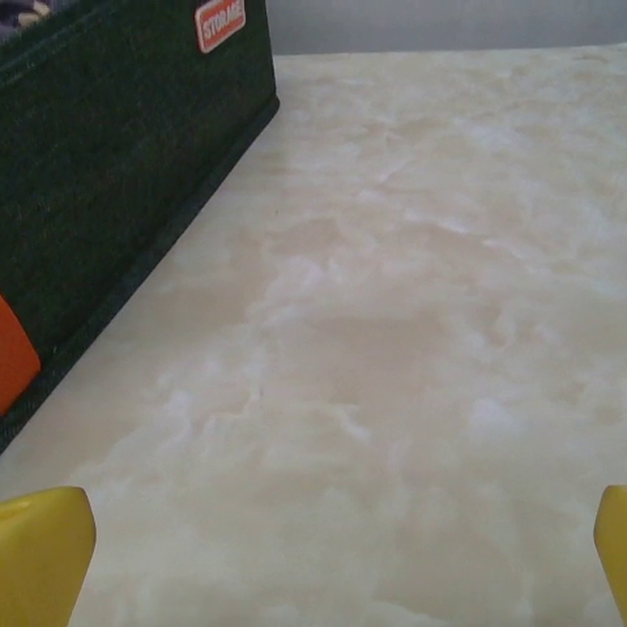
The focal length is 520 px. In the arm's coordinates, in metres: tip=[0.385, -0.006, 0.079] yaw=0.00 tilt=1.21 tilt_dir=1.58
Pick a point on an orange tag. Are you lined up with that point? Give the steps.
Orange tag: pixel (220, 18)
Going straight down, the gripper lands at: (353, 613)
Gap right in the picture ≈ -0.060 m
Gap up in the picture ≈ 0.244 m
Picture right, in the arm's axes = (cos(yaw), sin(yaw)) = (cos(0.00), sin(0.00)) = (1.000, 0.000)
Picture up, in the arm's axes = (-sin(yaw), cos(yaw)) = (0.000, 1.000)
Move = gap right · picture right + gap up · picture up = -0.060 · (1.000, 0.000) + 0.244 · (0.000, 1.000) = (-0.060, 0.244) m
Goal = tip + move = (0.385, -0.006) + (-0.060, 0.244) = (0.325, 0.238) m
Length of the move = √((-0.060)² + 0.244²) = 0.251 m
Lined up (within 0.02 m)? 0.251 ≥ 0.02, so no
